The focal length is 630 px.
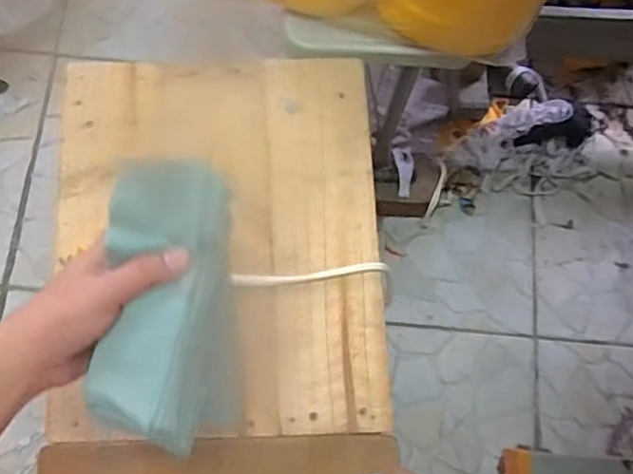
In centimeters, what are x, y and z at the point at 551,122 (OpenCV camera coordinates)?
(39.8, -19.5, 109.0)

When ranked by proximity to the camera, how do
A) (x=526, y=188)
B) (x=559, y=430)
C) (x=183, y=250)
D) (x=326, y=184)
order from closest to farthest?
1. (x=183, y=250)
2. (x=326, y=184)
3. (x=559, y=430)
4. (x=526, y=188)

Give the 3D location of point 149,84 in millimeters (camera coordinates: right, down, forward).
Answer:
(-169, -154, 628)

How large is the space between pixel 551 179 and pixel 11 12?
94.0 centimetres

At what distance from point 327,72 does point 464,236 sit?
1.581 feet

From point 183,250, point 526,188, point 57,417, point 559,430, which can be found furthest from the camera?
point 526,188

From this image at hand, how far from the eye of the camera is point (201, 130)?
2.041 ft

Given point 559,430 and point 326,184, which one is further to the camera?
point 559,430

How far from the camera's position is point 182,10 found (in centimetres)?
119.7

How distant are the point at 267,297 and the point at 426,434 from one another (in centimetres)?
50.4

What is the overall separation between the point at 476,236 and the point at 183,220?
71.2 centimetres

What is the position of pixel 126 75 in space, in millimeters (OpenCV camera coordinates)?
(-191, -163, 625)

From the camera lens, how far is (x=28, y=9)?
3.409 ft

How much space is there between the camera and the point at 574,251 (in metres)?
1.049

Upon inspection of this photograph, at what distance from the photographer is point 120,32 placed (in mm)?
1138

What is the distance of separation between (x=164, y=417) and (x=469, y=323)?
2.330 feet

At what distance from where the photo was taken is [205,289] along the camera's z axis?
0.411 m

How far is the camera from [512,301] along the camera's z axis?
101.6cm

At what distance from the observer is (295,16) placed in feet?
2.115

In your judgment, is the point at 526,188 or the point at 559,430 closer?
the point at 559,430

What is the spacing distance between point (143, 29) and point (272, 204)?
717 mm

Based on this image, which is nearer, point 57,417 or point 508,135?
point 57,417

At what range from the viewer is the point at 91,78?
61.7 centimetres
